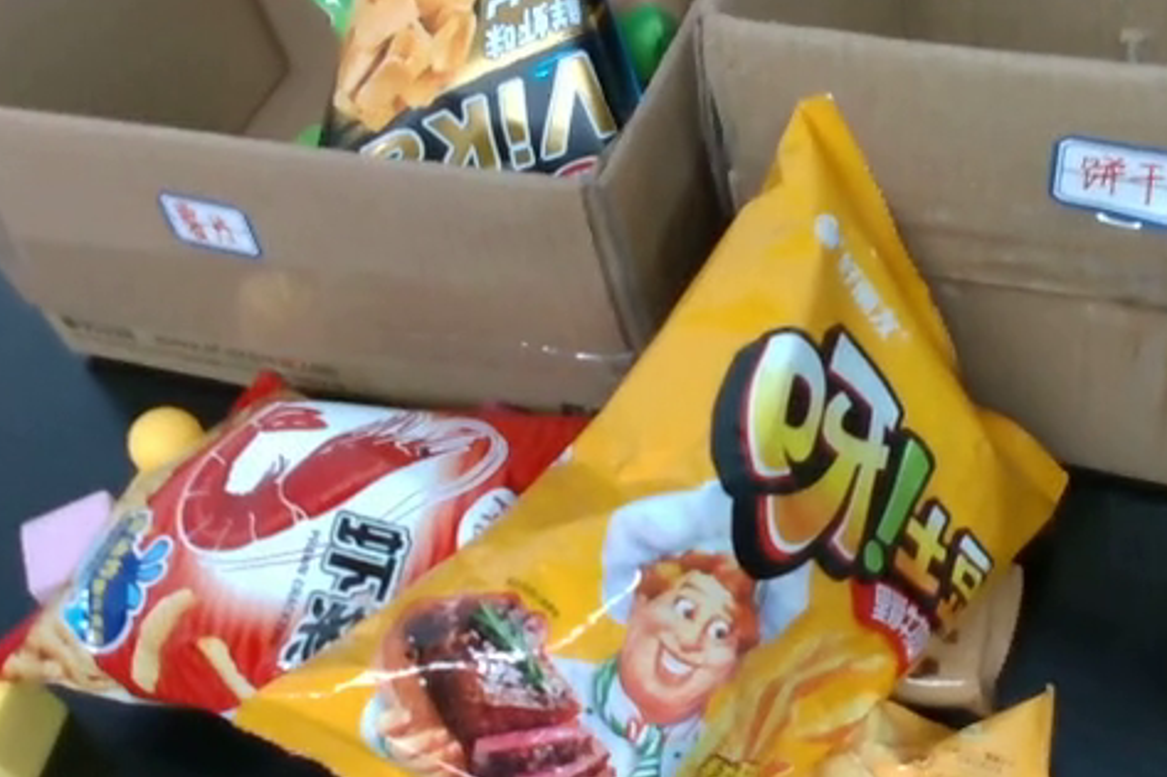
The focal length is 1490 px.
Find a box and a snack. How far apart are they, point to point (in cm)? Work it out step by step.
Box: pixel (403, 289), depth ≈ 54.6 cm
Snack: pixel (477, 30), depth ≈ 56.3 cm
Offset in the image plane ≈ 10.2 cm
Depth offset = 56.3 - 54.6 = 1.7 cm
Total distance = √(offset in the image plane² + depth offset²) = √(10.2² + 1.7²) = 10.3 cm
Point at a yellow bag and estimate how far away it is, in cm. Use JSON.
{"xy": [721, 585], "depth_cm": 41.8}
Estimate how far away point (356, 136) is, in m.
0.575
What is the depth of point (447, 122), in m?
0.564
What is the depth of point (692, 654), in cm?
41.5
